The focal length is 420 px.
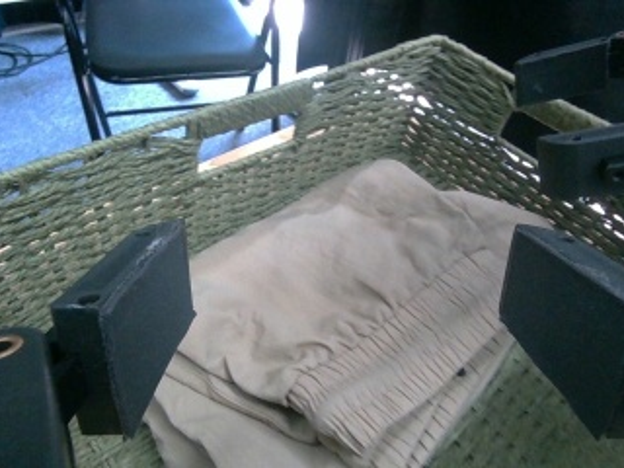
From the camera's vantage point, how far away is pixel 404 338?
9.85 inches

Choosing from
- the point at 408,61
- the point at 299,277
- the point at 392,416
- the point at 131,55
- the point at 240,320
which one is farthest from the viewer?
the point at 131,55

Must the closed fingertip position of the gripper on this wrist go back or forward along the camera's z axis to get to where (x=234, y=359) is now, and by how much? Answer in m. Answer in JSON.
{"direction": "forward", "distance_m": 0.108}

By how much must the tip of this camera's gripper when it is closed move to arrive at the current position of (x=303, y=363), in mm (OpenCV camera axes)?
(-13, 60, 106)

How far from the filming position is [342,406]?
19.8cm

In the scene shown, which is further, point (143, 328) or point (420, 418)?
point (420, 418)

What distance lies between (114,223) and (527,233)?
0.220 metres

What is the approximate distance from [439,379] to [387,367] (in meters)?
0.030

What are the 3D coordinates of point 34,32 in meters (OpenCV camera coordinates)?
(-1.128, -0.820, 1.695)

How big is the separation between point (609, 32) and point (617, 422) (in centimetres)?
114.1

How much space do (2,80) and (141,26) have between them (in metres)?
0.879

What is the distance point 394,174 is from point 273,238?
10.9 cm

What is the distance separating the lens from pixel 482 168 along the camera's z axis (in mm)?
366

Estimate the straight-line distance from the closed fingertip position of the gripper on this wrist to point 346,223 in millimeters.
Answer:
208

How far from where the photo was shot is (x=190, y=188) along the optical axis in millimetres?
267

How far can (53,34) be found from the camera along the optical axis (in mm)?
1707

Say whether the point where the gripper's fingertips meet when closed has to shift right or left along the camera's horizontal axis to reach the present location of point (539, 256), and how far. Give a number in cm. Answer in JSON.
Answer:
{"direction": "right", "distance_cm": 3.8}

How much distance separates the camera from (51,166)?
19.3cm

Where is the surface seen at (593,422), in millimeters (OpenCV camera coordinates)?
(49, 33, 73)

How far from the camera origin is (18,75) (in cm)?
148.4

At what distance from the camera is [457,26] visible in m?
1.141

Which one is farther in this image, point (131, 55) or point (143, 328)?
point (131, 55)

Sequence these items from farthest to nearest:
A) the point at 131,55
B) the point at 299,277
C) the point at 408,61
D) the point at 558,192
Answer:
the point at 131,55
the point at 408,61
the point at 299,277
the point at 558,192

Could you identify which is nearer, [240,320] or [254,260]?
[240,320]

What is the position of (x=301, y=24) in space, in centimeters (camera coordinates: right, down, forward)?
(-2.6, -50.8, 102.3)

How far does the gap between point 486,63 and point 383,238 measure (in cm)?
16.0

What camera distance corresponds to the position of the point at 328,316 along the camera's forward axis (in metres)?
0.268
